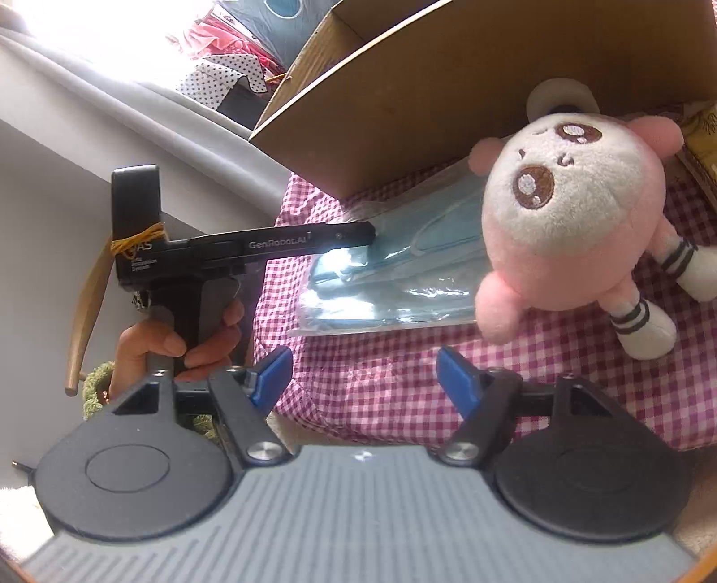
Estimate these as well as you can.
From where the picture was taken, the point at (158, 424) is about 6.3 centimetres away.
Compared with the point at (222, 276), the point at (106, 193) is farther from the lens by 79.2 centimetres.
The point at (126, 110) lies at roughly 88.6 centimetres from the camera.
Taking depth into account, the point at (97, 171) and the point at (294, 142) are 113.7 centimetres apart.
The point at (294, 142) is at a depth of 27.9 centimetres.
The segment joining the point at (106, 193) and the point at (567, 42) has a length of 143.4 centimetres.
